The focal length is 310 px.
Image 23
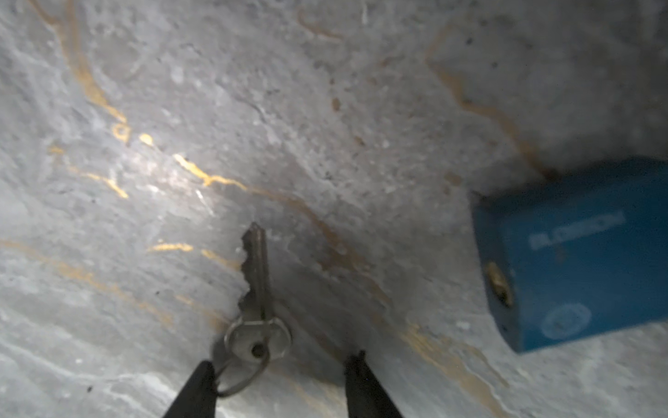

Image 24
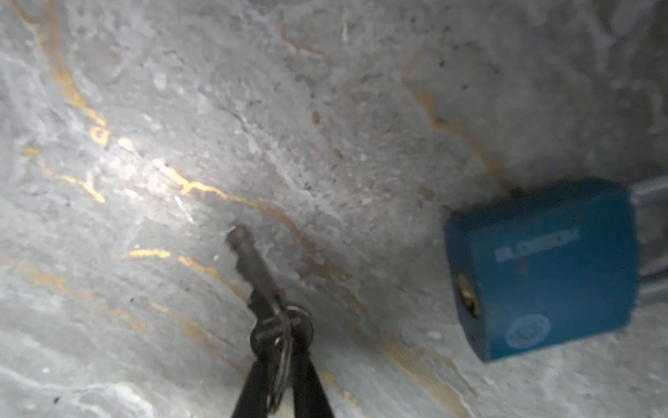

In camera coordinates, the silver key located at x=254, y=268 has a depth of eight centimetres.
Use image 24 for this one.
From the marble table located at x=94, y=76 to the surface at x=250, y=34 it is four centimetres.
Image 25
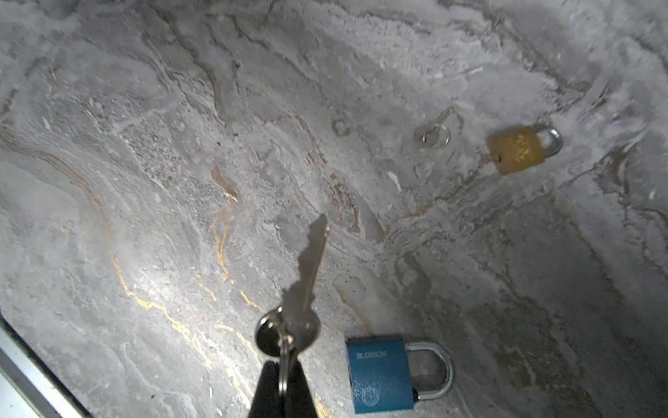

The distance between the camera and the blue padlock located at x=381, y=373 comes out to nineteen centimetres.
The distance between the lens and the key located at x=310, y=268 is twenty-one centimetres.
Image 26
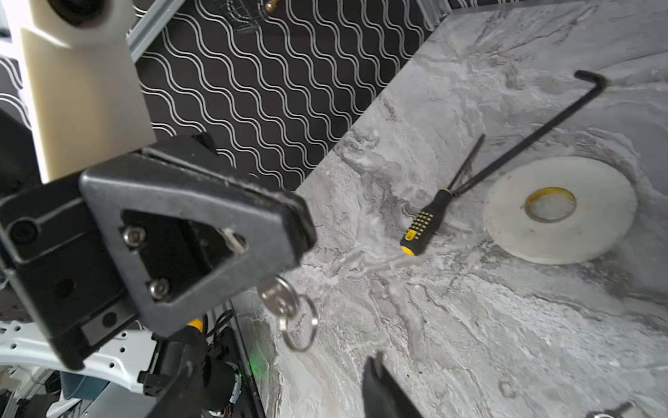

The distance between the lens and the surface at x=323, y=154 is seventy-four centimetres.
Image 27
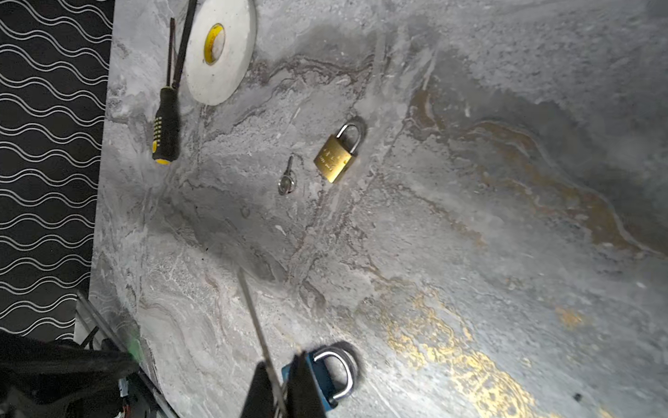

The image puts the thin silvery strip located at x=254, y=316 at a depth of twenty-eight centimetres.
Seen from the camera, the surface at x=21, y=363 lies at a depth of fourteen centimetres.
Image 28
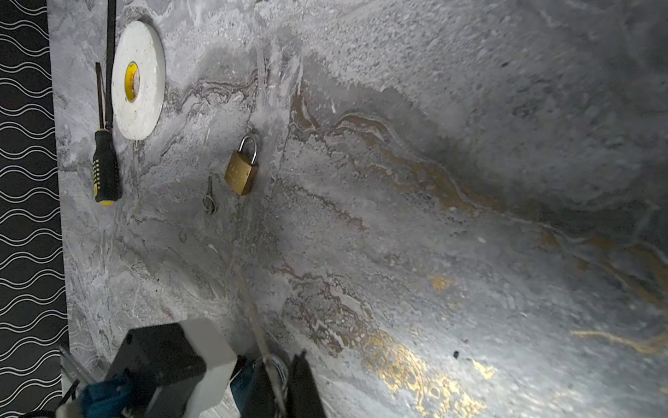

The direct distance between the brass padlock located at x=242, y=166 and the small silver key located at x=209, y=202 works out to six centimetres.
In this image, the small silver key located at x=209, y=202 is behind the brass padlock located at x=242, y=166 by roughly four centimetres.
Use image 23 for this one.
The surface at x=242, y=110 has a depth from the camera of seven centimetres.
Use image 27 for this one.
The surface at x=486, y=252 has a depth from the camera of eighteen centimetres.
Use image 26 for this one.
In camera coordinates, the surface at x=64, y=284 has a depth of ten centimetres.
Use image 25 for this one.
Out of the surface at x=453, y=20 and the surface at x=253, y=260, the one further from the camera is the surface at x=453, y=20.
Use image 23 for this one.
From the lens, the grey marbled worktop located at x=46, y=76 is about six centimetres away.
